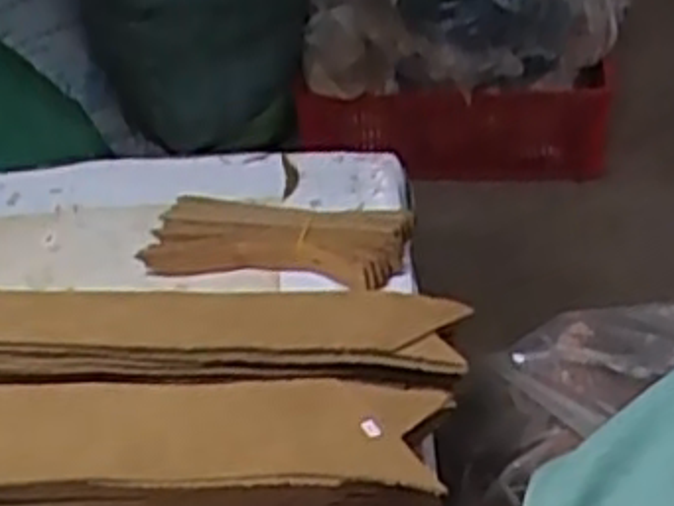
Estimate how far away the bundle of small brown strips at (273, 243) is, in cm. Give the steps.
Endpoints: (153, 234), (405, 252)
Real span ≈ 13.5 cm
Apparent span = √((405 − 153)² + (252 − 234)²) = 253 px
Focal length ≈ 1110 px
Distance = focal length × real span ÷ apparent span = 1110 × 13.5 ÷ 253 = 59.2 cm
